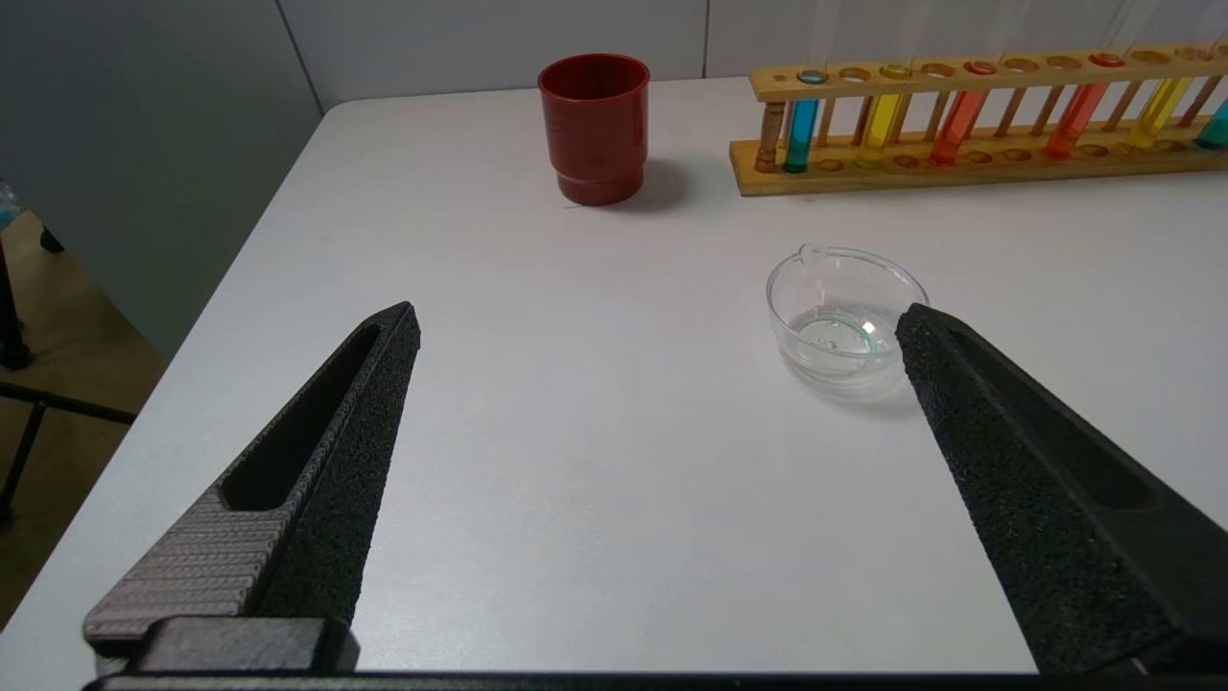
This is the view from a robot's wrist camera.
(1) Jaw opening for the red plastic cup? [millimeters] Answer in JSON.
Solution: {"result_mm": 73}
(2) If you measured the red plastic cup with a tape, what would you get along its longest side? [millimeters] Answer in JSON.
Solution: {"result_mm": 115}
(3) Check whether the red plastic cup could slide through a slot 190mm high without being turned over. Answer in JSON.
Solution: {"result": true}
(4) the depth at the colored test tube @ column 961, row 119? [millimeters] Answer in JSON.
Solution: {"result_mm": 457}
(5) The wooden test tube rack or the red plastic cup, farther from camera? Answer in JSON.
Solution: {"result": "wooden test tube rack"}
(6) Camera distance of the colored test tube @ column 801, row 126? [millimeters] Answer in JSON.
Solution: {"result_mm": 466}
